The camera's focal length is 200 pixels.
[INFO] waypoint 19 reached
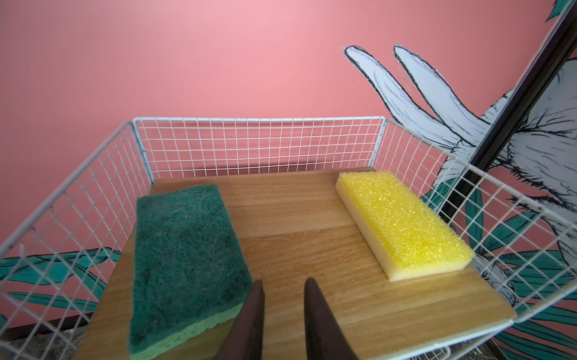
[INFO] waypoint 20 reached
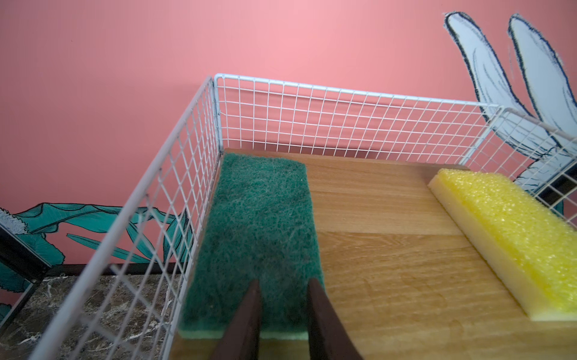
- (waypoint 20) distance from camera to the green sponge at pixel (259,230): 122 mm
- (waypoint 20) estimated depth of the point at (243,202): 135 mm
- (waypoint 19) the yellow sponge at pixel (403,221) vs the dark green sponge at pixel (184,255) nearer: The dark green sponge
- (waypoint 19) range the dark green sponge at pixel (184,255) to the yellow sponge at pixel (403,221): 182 mm
